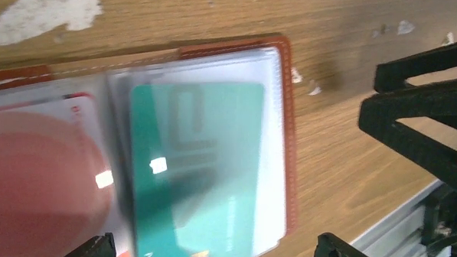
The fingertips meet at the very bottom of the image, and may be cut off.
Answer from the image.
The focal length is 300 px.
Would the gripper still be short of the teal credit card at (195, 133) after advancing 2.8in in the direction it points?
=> No
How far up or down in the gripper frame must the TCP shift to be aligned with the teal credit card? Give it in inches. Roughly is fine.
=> up: 1
